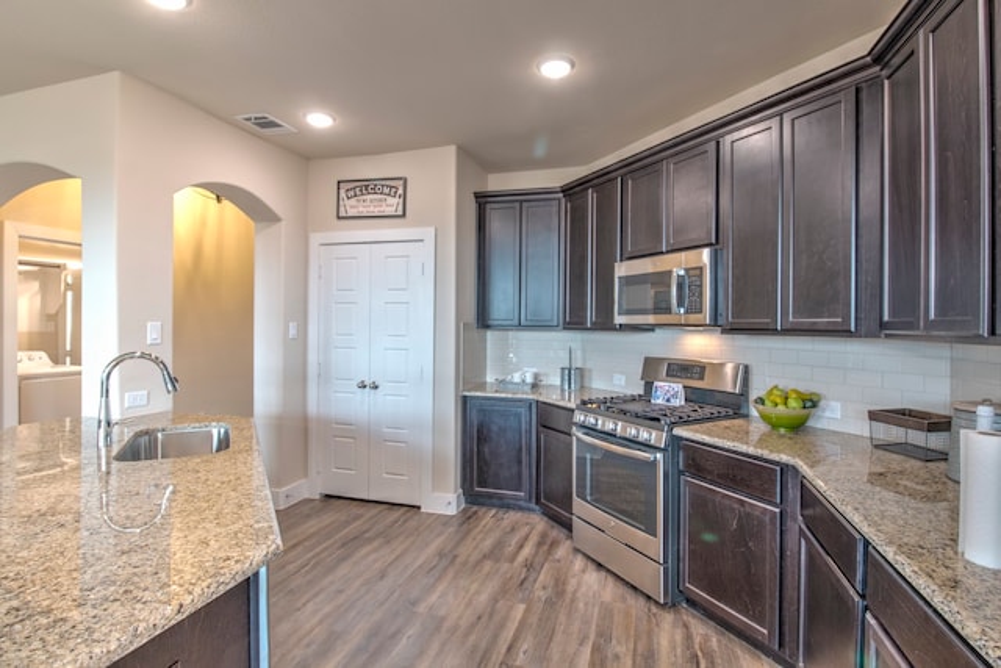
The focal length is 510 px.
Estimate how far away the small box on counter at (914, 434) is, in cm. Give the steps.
Opposite edges: (868, 428), (949, 437)
Actual size: about 33.1 cm
Apparent size = sqrt((949 - 868)^2 + (437 - 428)^2) = 81 px
Distance = focal length * actual size / apparent size = 510 * 33.1 / 81 = 208.4 cm
